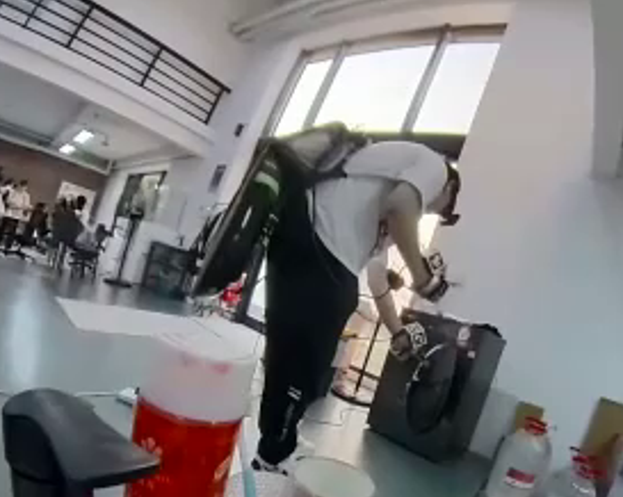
- What's the distance between point x=466, y=276 and point x=439, y=87?
A: 7.1 m
B: 4.2 m
C: 11.9 m
D: 2.5 m
- D
- i need the depth for point x=569, y=229
A: 2.2 m
B: 11.9 m
C: 3.9 m
D: 6.8 m
- A
- Depth estimate for point x=439, y=87, please.
A: 5.9 m
B: 3.9 m
- B
